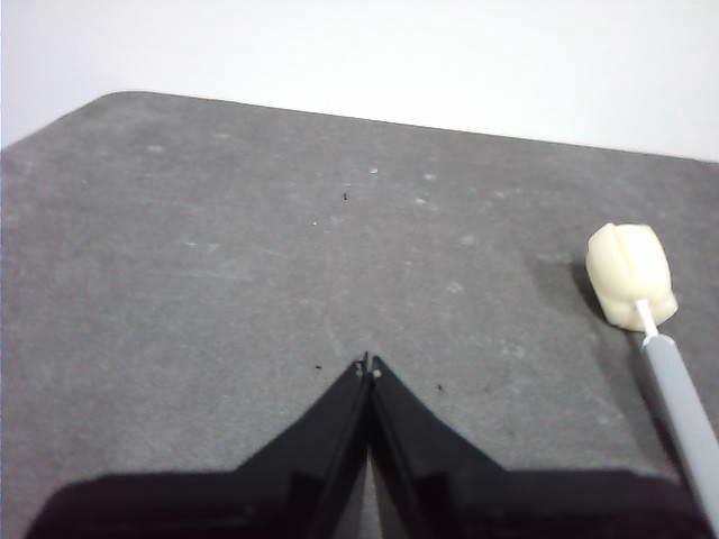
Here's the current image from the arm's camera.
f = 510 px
### Distance from the cup brush near <652, 326> to the spot at pixel <544, 460>? Tell me briefly.
145 mm or so.

### how far the spot at pixel <387, 133> from the spot at pixel <63, 129>
Tell me briefly.
Straight line: 386 mm.

### Is the cup brush near <652, 326> farther from the camera than the spot at pixel <544, 460>, or is it the other way around? Answer in a sentence.
The cup brush near <652, 326> is deeper.

### The spot at pixel <276, 61> is how far from the camera? Answer in a sentence.
It's roughly 687 mm from the lens.

### What's the distance to the spot at pixel <63, 129> from the camera position? Answer in a sentence.
The depth is 562 mm.

### Checking: how far is the spot at pixel <387, 133> from my camera right now? Tell me briefly.
About 699 mm.

